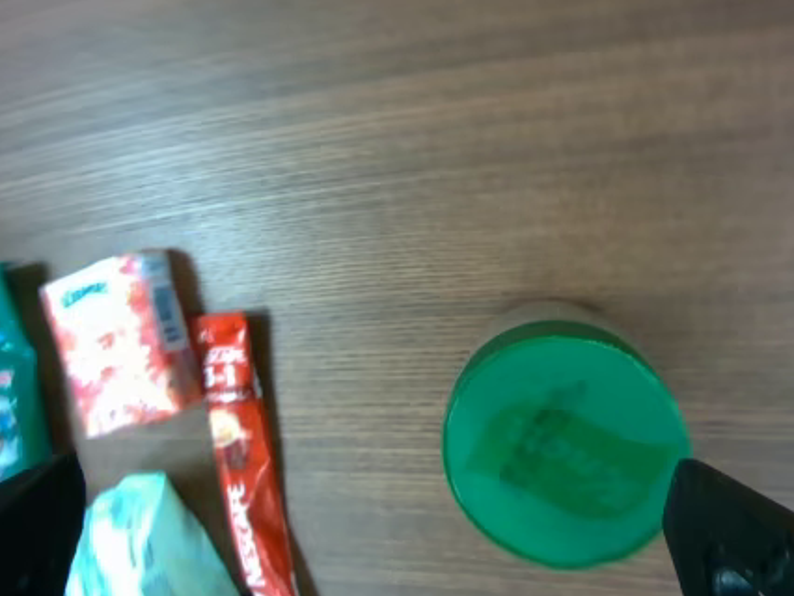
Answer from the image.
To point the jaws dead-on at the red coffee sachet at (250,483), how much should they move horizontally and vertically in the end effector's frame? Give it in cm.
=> It's 5.6 cm left and 12.9 cm down.
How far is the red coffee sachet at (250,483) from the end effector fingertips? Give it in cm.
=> Looks like 19.3 cm.
